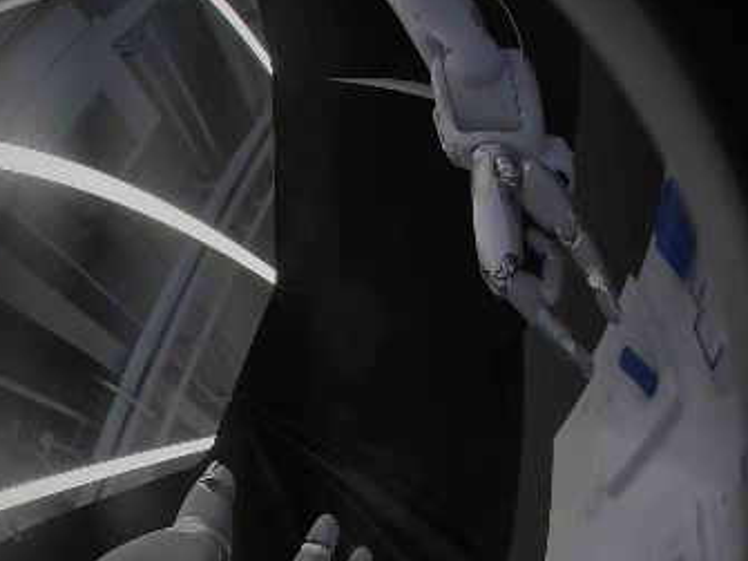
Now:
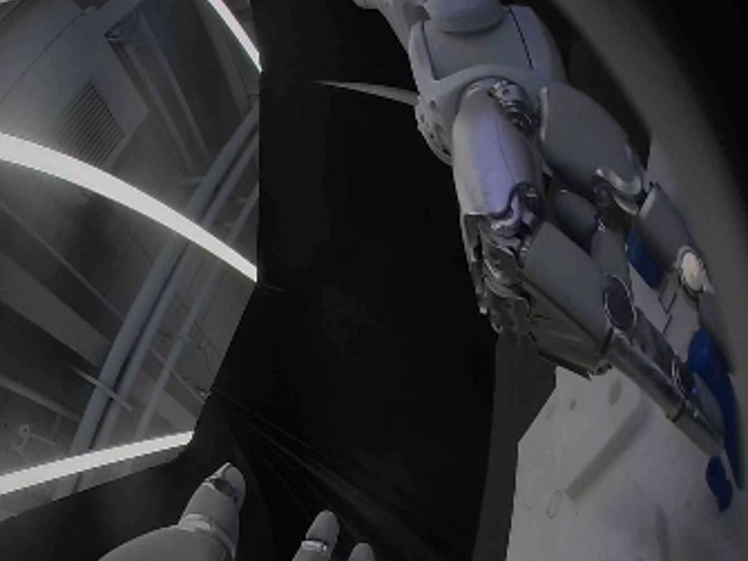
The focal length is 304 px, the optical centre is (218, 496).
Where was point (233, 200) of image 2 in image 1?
[248, 203]
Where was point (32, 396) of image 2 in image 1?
[53, 405]
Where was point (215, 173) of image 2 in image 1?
[229, 177]
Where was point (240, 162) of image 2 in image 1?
[253, 165]
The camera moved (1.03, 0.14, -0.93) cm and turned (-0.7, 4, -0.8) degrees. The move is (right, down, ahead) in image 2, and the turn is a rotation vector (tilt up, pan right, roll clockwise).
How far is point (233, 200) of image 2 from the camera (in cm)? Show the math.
In image 1: (248, 203)
Lens distortion: too large to triangulate
Estimated depth ≈ 241.8 cm
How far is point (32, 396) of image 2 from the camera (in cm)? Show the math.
In image 1: (53, 405)
Lens distortion: too large to triangulate
Estimated depth ≈ 237.9 cm
